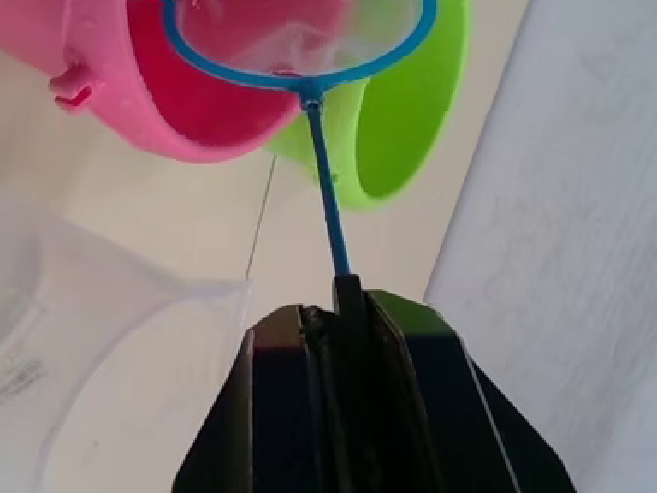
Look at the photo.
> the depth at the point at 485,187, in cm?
About 63.9 cm
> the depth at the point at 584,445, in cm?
About 77.4 cm
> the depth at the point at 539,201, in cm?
About 71.9 cm
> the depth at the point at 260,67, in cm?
About 18.2 cm
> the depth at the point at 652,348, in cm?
About 71.4 cm
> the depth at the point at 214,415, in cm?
About 6.8 cm
